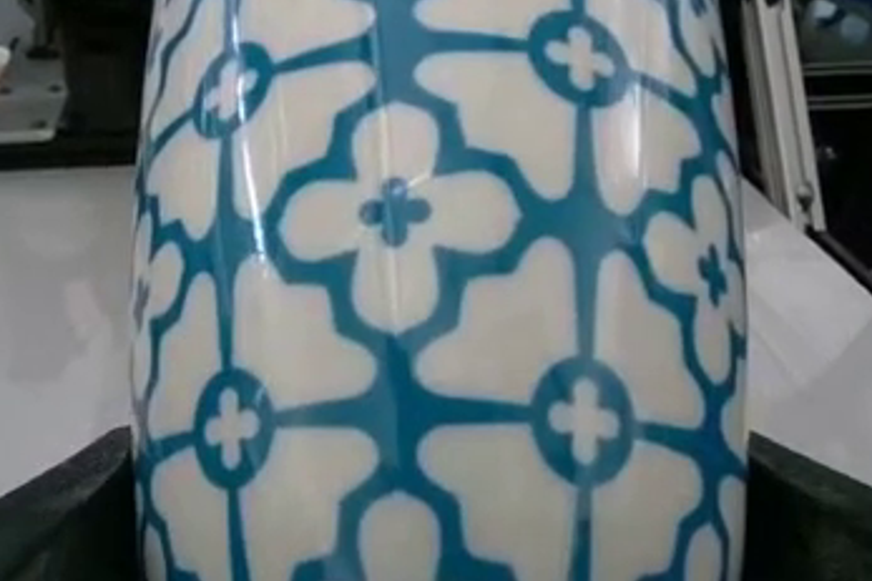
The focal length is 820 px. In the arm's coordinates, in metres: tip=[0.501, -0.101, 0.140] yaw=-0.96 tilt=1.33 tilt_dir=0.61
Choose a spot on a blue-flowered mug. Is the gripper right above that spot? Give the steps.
Blue-flowered mug: pixel (443, 343)
Where the gripper would land: (428, 479)
Gap right in the picture ≈ -0.002 m
Gap up in the picture ≈ -0.018 m, after correcting for the viewing angle (in raw pixels, the point is above the landing spot)
Picture right, in the arm's axes = (cos(yaw), sin(yaw)) = (cos(-0.96), sin(-0.96)) = (0.574, -0.819)
Picture up, in the arm's axes = (-sin(yaw), cos(yaw)) = (0.819, 0.574)
Move = gap right × picture right + gap up × picture up = -0.002 × (0.574, -0.819) + (-0.018) × (0.819, 0.574) = (-0.016, -0.009) m
Target = tip + move = (0.501, -0.101) + (-0.016, -0.009) = (0.485, -0.110) m
Length of the move = √((-0.016)² + (-0.009)²) = 0.018 m
Lined up (within 0.02 m)? 0.018 < 0.02, so yes
